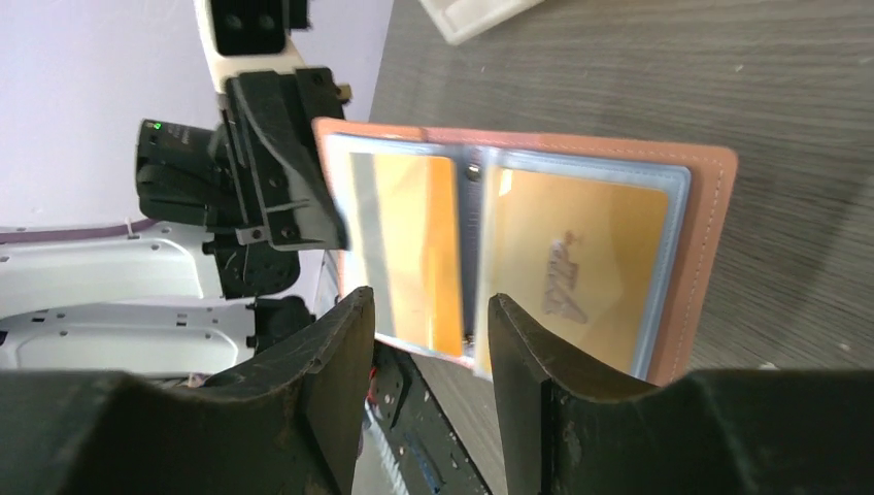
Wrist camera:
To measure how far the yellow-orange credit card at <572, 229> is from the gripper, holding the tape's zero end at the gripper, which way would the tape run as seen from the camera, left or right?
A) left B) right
B
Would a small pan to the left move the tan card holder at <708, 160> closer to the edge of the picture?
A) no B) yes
B
